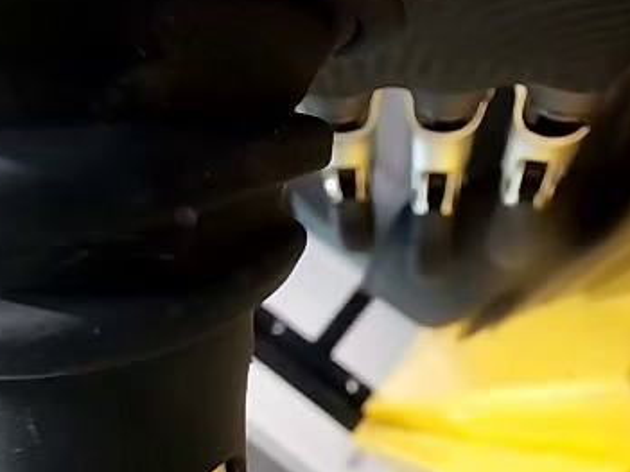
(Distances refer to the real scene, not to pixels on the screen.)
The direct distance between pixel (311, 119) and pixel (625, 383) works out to 0.096 m.
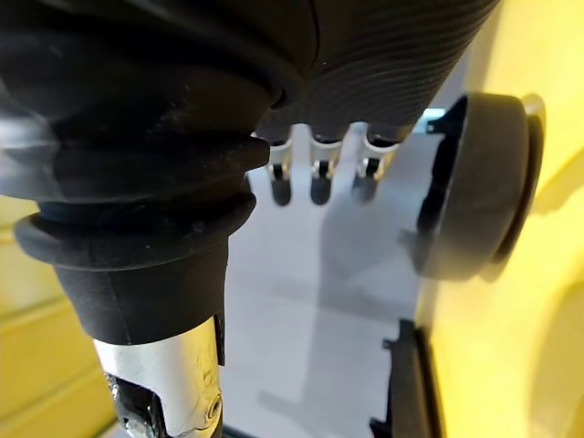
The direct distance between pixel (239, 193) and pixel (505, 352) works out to 0.165 m.
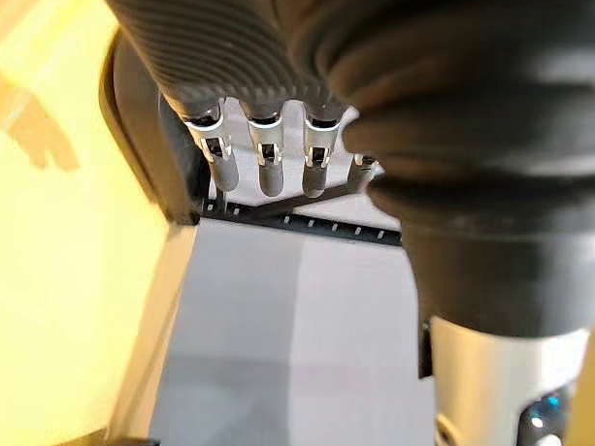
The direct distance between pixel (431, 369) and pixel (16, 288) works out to 0.222 m.
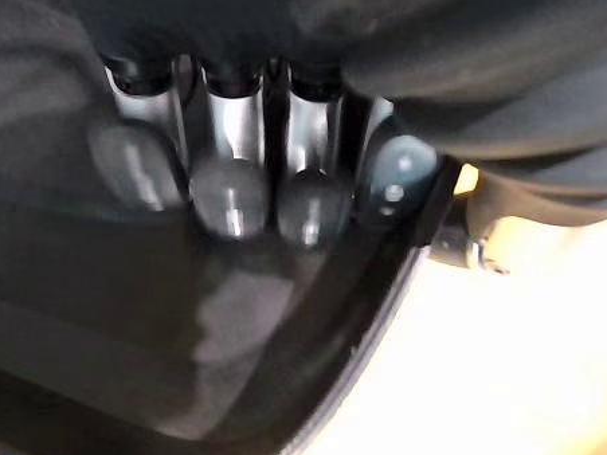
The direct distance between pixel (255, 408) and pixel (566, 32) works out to 0.097 m.
